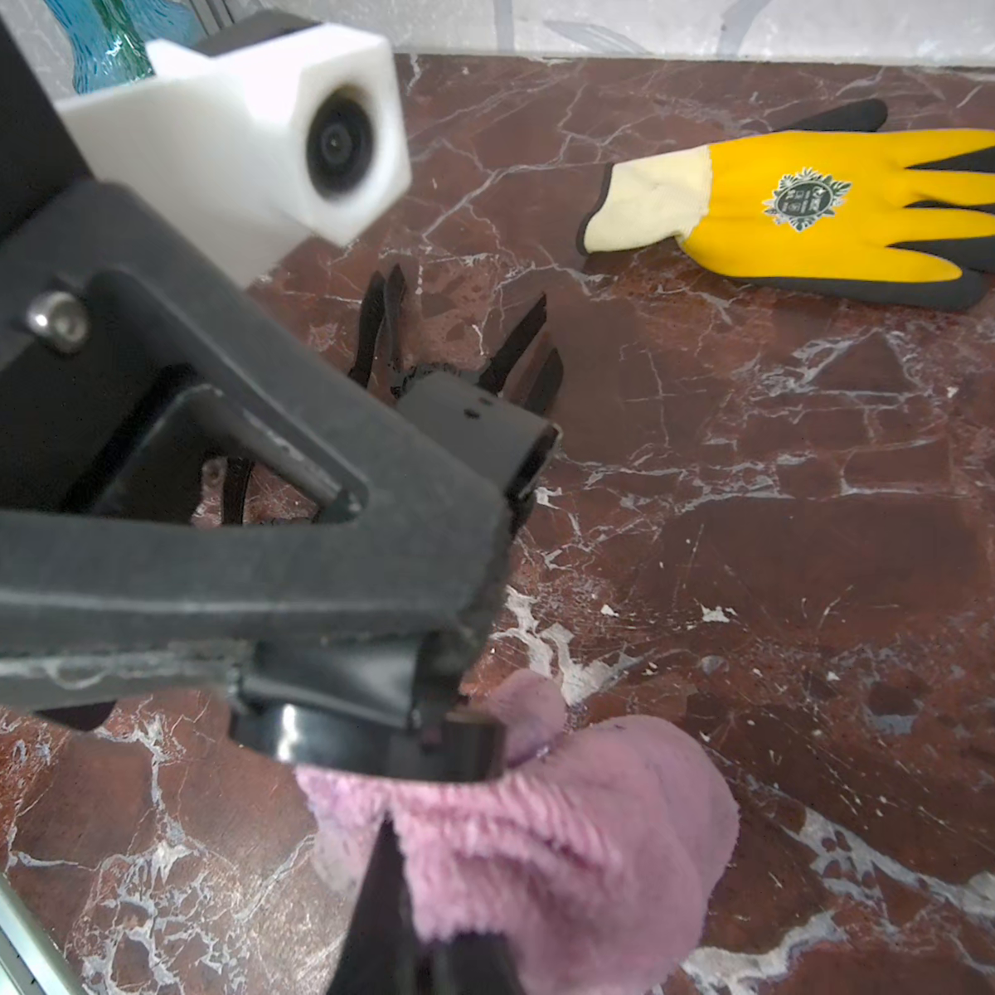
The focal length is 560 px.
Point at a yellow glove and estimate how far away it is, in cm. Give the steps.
Position in the image: (917, 197)
Opposite edges: (818, 290), (830, 130)
Size in pixels = sqrt((830 - 818)^2 + (290 - 130)^2) = 160 px
Real size: about 9.8 cm
Distance from the camera = focal length * real size / size in pixels = 560 * 9.8 / 160 = 34.3 cm
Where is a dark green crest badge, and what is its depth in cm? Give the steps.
Position in the image: (806, 201)
Opposite edges: (779, 184), (834, 214)
Size in pixels = sqrt((834 - 779)^2 + (214 - 184)^2) = 63 px
Real size: about 3.6 cm
Distance from the camera = focal length * real size / size in pixels = 560 * 3.6 / 63 = 32.0 cm
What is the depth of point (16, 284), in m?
0.074
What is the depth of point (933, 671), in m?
0.244
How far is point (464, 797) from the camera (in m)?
0.073
